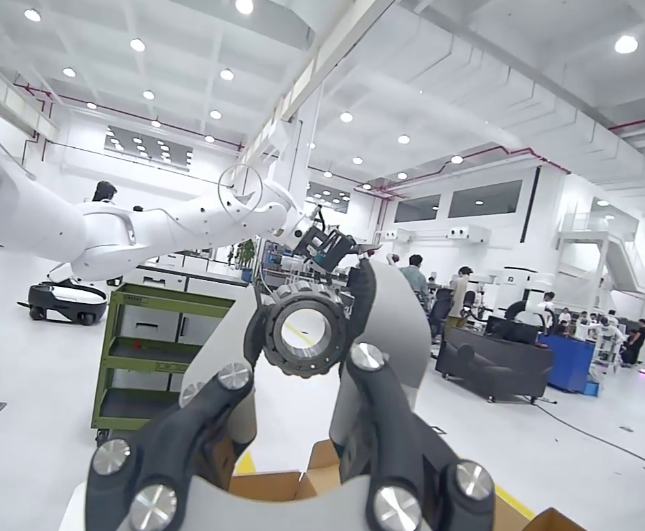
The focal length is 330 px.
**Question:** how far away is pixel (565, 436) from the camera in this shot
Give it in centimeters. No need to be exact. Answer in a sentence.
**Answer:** The range from the camera to pixel (565, 436) is 284 cm.

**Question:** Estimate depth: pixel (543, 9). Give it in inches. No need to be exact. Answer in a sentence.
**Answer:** Pixel (543, 9) sits 136 in from the camera.

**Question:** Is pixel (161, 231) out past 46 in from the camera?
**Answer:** nope

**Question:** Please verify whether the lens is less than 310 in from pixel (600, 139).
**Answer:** yep

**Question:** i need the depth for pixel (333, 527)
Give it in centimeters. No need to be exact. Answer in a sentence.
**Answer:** The depth of pixel (333, 527) is 5 cm.

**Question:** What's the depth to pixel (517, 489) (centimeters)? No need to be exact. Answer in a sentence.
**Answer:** In this image, the depth of pixel (517, 489) is roughly 189 cm.

